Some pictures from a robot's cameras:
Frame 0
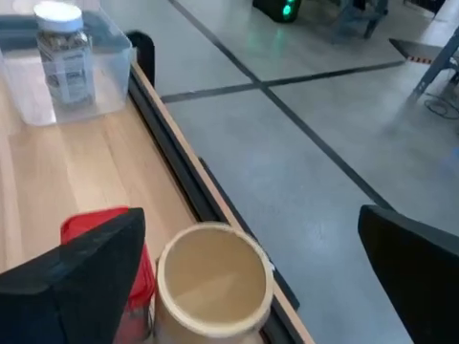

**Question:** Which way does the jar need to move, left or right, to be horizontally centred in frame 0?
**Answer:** Right.

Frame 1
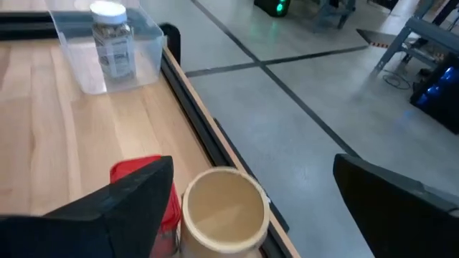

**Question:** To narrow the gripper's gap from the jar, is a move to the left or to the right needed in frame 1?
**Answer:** Left.

